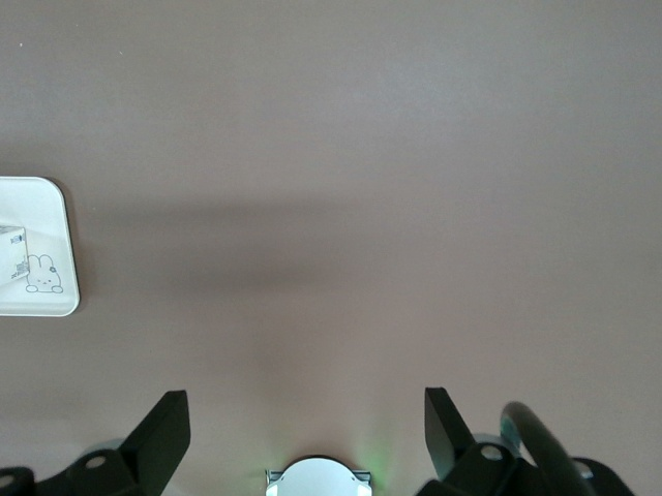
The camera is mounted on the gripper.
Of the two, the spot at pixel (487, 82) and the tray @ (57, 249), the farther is the tray @ (57, 249).
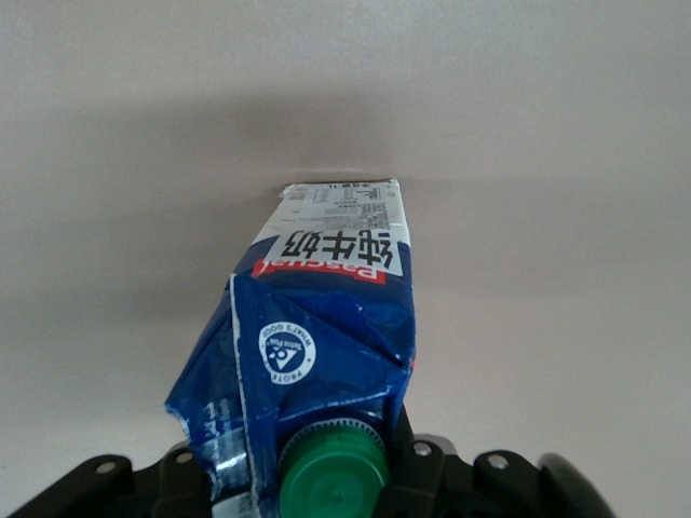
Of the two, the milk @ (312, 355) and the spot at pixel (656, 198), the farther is the spot at pixel (656, 198).
